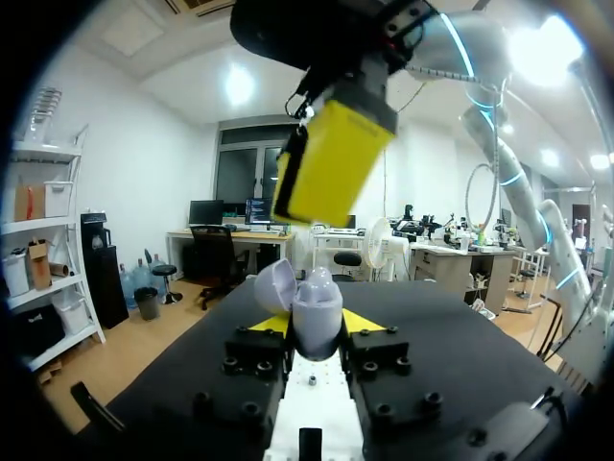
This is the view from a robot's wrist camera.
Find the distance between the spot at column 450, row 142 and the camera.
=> 2369 millimetres or so.
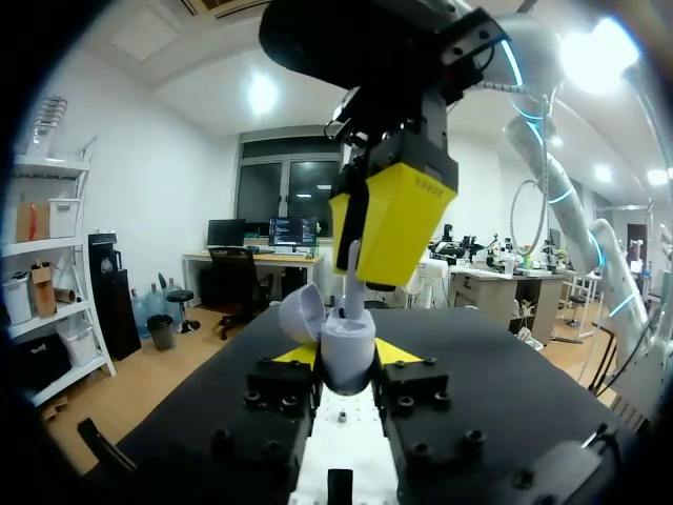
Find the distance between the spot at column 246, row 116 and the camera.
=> 2187 millimetres or so.
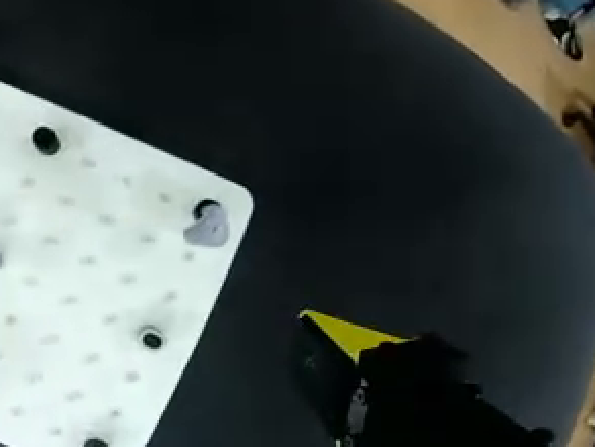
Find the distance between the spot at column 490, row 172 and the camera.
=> 279 millimetres or so.
